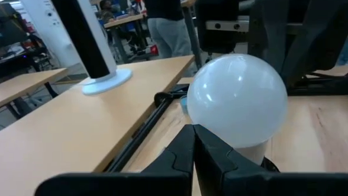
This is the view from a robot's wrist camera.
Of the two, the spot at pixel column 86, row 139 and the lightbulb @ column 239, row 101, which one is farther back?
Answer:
spot at pixel column 86, row 139
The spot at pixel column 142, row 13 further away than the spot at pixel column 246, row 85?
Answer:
Yes.
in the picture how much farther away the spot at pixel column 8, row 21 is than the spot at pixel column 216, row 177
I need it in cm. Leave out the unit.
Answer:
196.0
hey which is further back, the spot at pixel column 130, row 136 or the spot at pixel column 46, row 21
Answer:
spot at pixel column 46, row 21
